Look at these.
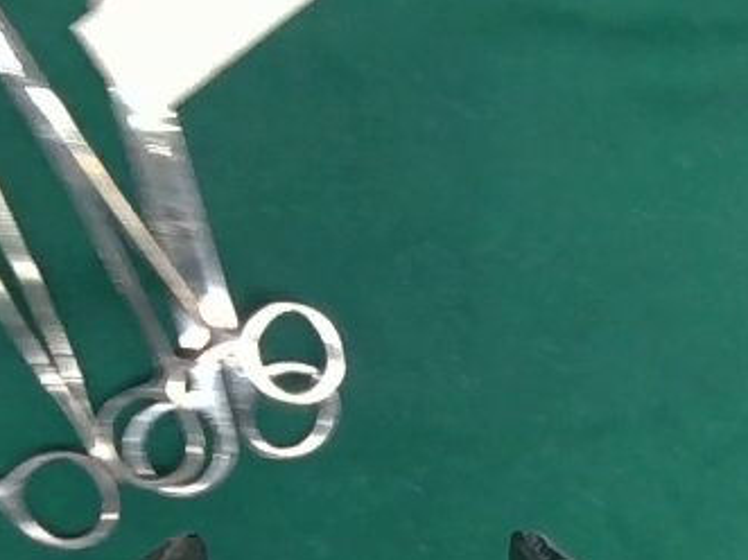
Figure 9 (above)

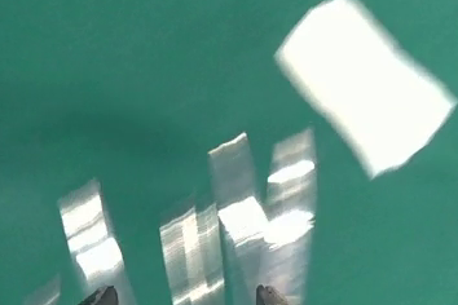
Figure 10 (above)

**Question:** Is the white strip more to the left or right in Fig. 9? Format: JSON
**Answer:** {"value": "left"}

